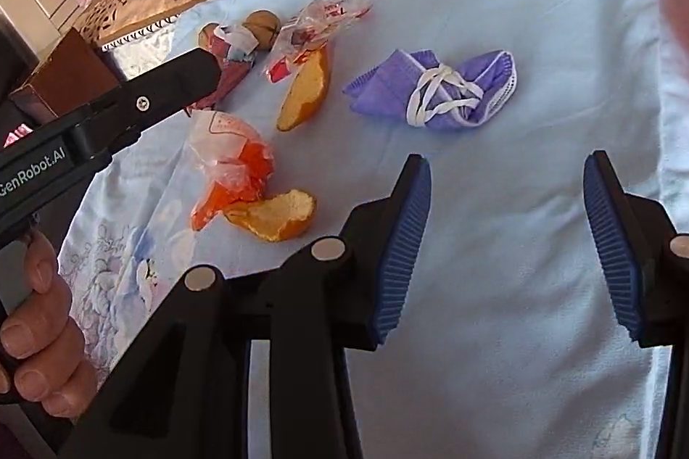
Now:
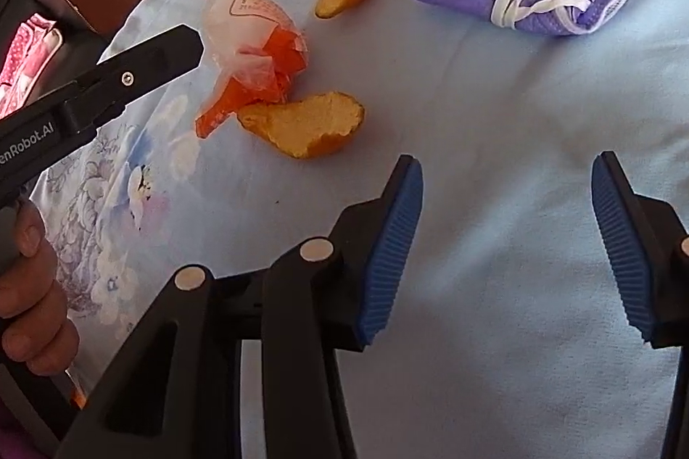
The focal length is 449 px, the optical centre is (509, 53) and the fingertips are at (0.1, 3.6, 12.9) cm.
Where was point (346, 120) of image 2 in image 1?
[304, 209]
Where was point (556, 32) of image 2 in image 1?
[455, 127]
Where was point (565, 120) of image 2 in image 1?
[465, 194]
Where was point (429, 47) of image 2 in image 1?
[363, 148]
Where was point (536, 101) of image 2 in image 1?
[442, 181]
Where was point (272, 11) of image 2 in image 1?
[242, 128]
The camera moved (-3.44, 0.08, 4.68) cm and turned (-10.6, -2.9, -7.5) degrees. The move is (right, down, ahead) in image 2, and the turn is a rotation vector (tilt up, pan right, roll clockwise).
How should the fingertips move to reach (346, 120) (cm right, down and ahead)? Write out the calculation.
Same point in image 1: (304, 209)
Lens distortion: too large to triangulate
Estimated depth ≈ 15.7 cm
Right of the camera ≈ -6.0 cm
Down from the camera ≈ 2.5 cm
From the fingertips = (right, down, depth) - fingertips = (-6.0, 2.5, 15.7) - (0.1, 3.6, 12.9) = (-6.1, -1.1, 2.8) cm
Between the fingers? no
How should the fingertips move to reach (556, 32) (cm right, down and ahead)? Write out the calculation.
Same point in image 1: (455, 127)
Lens distortion: small
With the camera's turn undone = (455, 127) rotated by (10.6, 2.9, 7.5) degrees = (475, 37)
Disparity in x = 475 - 556 = -81 px
Pixels from centre = 475 - 509 = -34 px
Depth = (focal length * move right - pixels from centre * move ahead) / disparity = (449 * (-3.44) - (-34) * 4.68) / (-81) = (-1544.56 - (-159.12)) / (-81) = -1385.44 / (-81) = 17.1 cm
Right of the camera = (x - centre x) * depth / focal length = (556 - 509) * 17.1 / 449 = 1.8 cm
Down from the camera = (y - centre y) * depth / focal length = (32 - 53) * 17.1 / 449 = -0.8 cm
From the fingertips = (right, down, depth) - fingertips = (1.8, -0.8, 17.1) - (0.1, 3.6, 12.9) = (1.7, -4.4, 4.2) cm
Between the fingers? no
